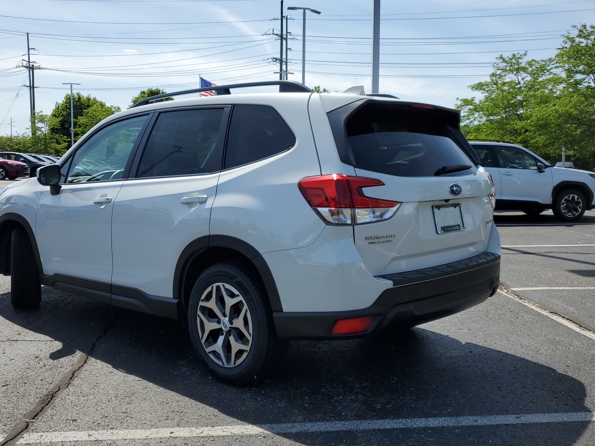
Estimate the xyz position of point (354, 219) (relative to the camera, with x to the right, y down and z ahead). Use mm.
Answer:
(307, -21, 3163)

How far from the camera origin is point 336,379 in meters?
3.82

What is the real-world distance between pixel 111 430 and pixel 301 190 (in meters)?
1.62

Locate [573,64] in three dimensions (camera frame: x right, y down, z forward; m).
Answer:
(16.39, -9.44, 34.75)

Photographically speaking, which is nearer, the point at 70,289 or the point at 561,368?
the point at 561,368

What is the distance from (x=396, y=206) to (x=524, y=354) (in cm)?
186

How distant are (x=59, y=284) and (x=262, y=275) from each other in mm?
2423

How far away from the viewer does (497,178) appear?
43.4 ft

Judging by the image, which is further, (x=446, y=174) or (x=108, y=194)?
(x=108, y=194)

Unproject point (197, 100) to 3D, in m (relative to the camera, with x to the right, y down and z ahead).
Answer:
(-0.70, -0.86, 4.13)

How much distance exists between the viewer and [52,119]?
218 ft

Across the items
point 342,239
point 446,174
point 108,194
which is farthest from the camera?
point 108,194

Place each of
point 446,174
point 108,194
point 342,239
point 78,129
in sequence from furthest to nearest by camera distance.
point 78,129, point 108,194, point 446,174, point 342,239

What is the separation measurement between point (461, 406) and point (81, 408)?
7.17 feet

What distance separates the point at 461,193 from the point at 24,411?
114 inches

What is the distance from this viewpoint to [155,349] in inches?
174

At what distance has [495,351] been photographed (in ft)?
14.5

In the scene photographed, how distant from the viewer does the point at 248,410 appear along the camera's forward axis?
3.34 metres

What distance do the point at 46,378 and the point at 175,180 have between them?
5.04 ft

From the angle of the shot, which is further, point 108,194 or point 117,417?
point 108,194

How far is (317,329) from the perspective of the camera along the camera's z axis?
3261 mm

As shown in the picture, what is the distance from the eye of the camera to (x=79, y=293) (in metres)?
4.79

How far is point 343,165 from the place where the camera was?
3.24 metres
